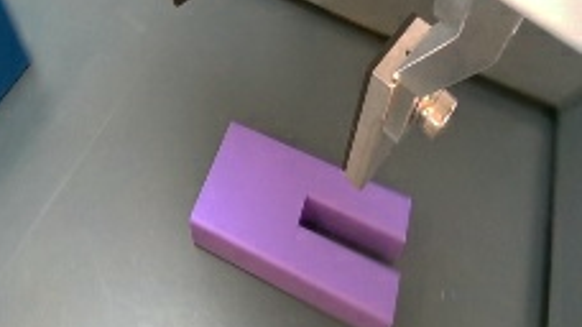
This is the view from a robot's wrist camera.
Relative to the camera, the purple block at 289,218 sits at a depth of 196 millimeters.
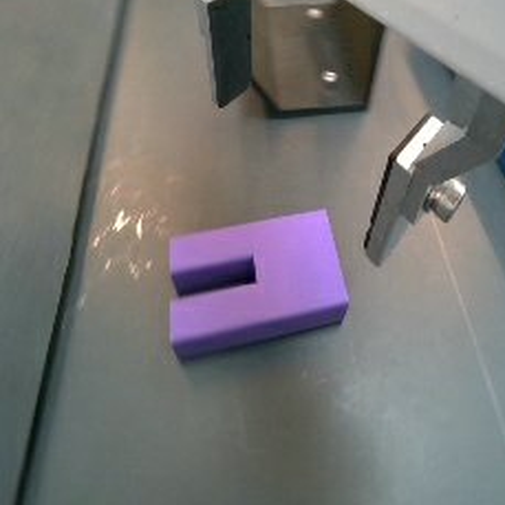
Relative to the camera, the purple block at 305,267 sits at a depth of 206 millimeters.
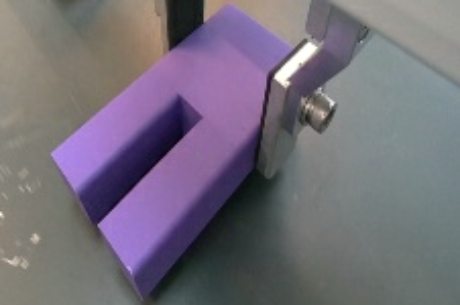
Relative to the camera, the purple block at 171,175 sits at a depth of 114 millimeters.
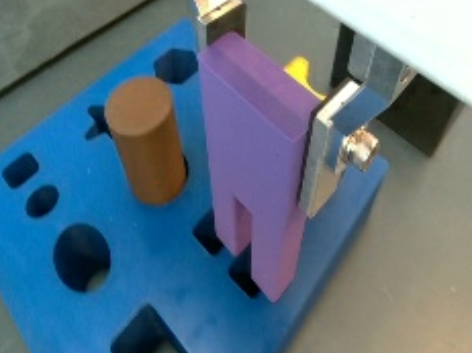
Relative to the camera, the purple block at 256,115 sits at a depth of 121 millimeters.
